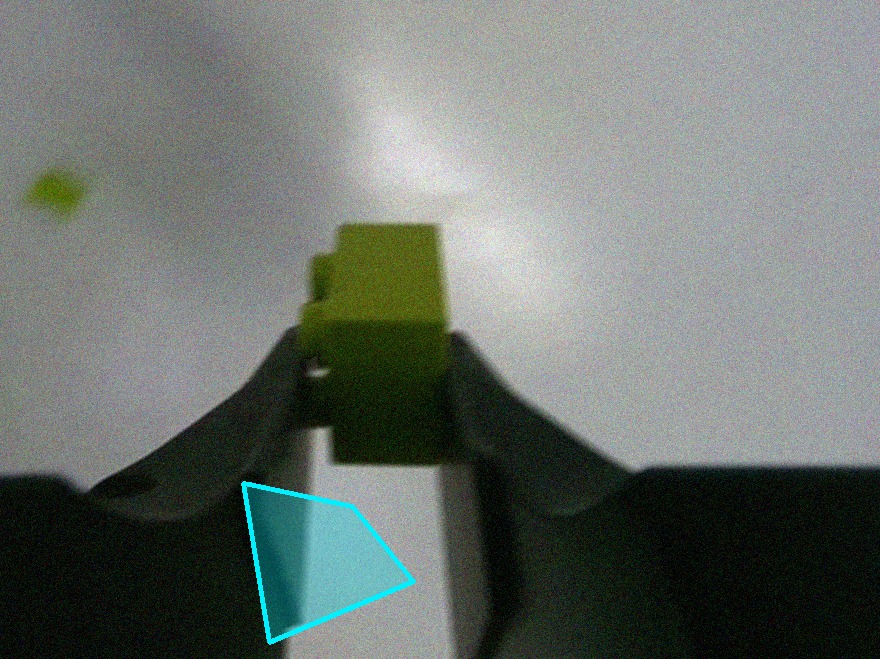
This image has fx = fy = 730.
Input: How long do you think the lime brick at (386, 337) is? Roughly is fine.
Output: 4 cm
